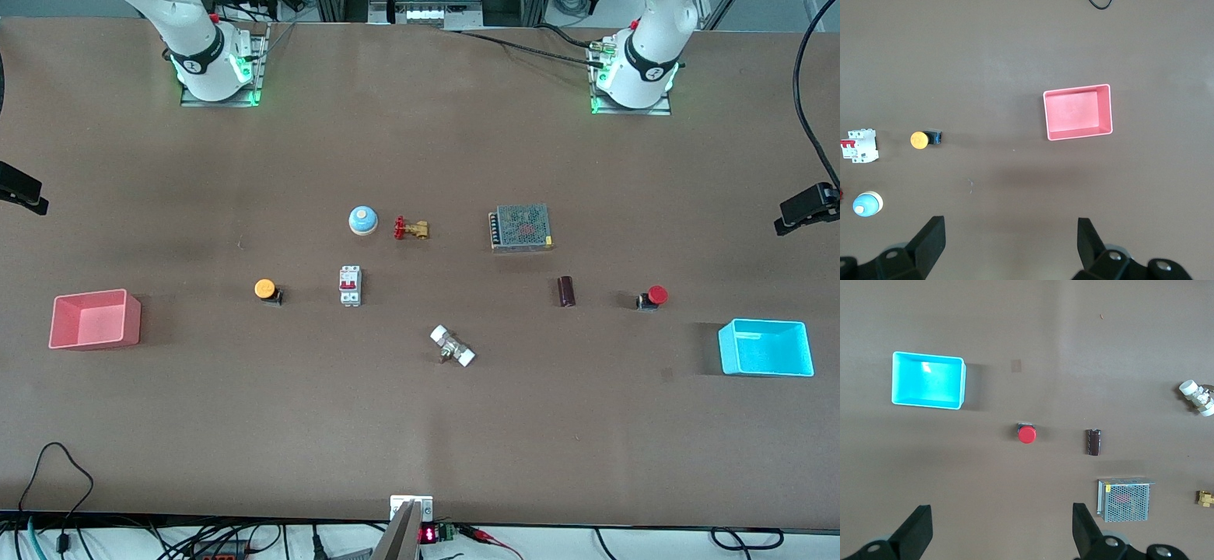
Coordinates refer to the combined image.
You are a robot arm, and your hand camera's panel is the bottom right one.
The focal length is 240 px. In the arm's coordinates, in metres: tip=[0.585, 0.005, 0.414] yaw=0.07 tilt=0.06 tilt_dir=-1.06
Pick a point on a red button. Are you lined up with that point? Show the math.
Red button: at (1027, 433)
Going straight down, the gripper lands at: (1010, 420)
Error right in the picture: about 0.038 m
Error up in the picture: about -0.020 m
Picture right, in the arm's axes = (cos(yaw), sin(yaw)) = (cos(0.07), sin(0.07)) = (0.998, 0.070)
Picture up, in the arm's axes = (-sin(yaw), cos(yaw)) = (-0.070, 0.998)
Move = error right * picture right + error up * picture up = 0.038 * (0.998, 0.070) + (-0.020) * (-0.070, 0.998) = (0.039, -0.017) m
Target = tip + move = (0.585, 0.005) + (0.039, -0.017) = (0.624, -0.012) m
Distance to move = sqrt(0.039^2 + (-0.017)^2) = 0.043 m
Lined up (within 0.02 m)? 0.043 >= 0.02, so no
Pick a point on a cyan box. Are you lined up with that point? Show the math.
Cyan box: at (928, 402)
Going straight down, the gripper lands at: (1010, 420)
Error right in the picture: about -0.183 m
Error up in the picture: about 0.050 m
Picture right, in the arm's axes = (cos(yaw), sin(yaw)) = (cos(0.07), sin(0.07)) = (0.998, 0.070)
Picture up, in the arm's axes = (-sin(yaw), cos(yaw)) = (-0.070, 0.998)
Move = error right * picture right + error up * picture up = -0.183 * (0.998, 0.070) + 0.050 * (-0.070, 0.998) = (-0.186, 0.037) m
Target = tip + move = (0.585, 0.005) + (-0.186, 0.037) = (0.399, 0.042) m
Distance to move = sqrt((-0.186)^2 + 0.037^2) = 0.190 m
Lined up (within 0.02 m)? 0.190 >= 0.02, so no
